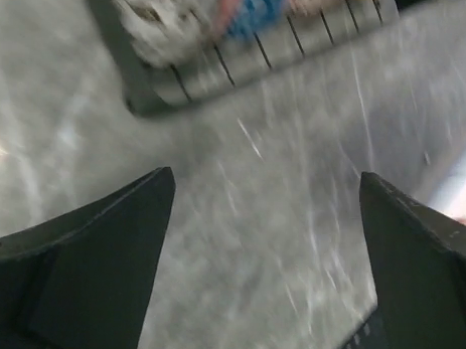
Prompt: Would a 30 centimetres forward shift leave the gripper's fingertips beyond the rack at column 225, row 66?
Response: Yes

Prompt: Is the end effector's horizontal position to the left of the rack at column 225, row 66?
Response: No

